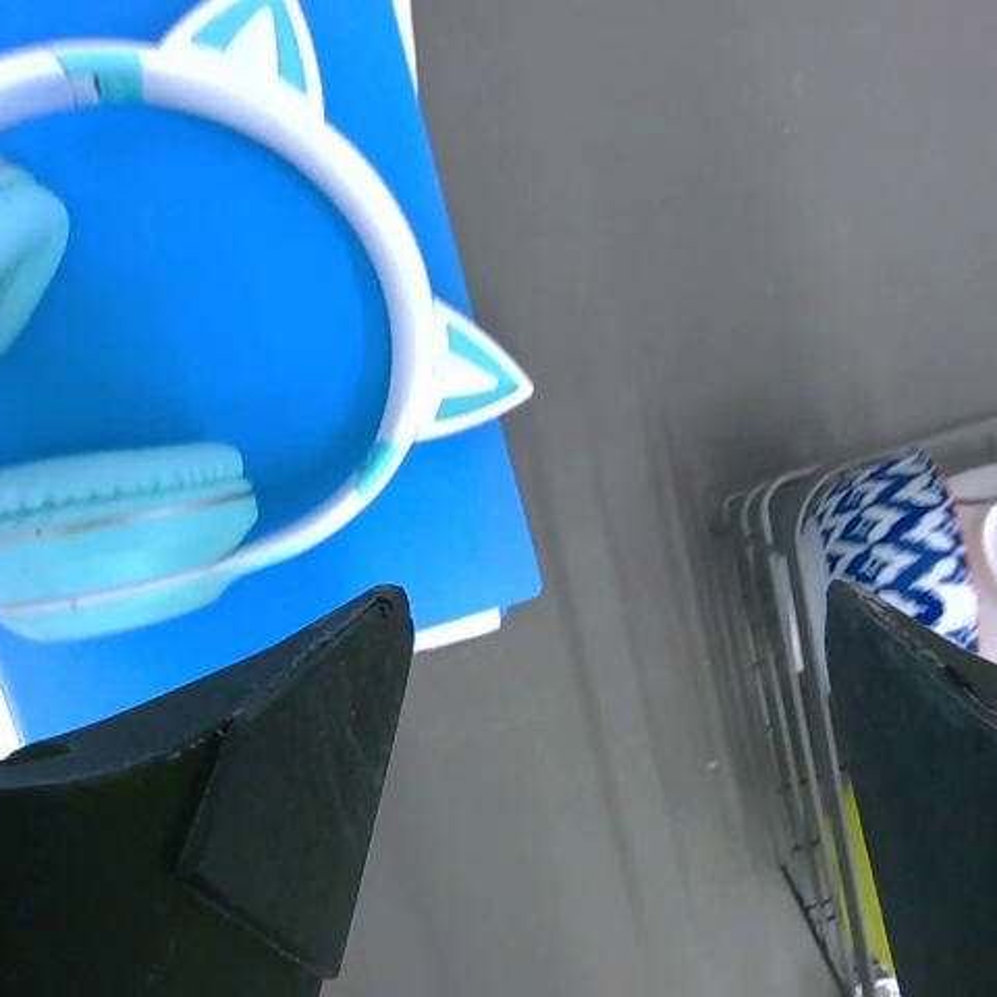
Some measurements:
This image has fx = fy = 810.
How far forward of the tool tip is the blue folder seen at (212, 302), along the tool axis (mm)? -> Around 167 millimeters forward.
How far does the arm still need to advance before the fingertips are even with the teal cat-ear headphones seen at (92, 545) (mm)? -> 55 millimeters along the approach axis.
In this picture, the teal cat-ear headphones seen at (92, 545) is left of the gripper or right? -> The teal cat-ear headphones seen at (92, 545)? left.
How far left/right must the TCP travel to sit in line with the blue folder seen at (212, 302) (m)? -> About 0.150 meters to the left.
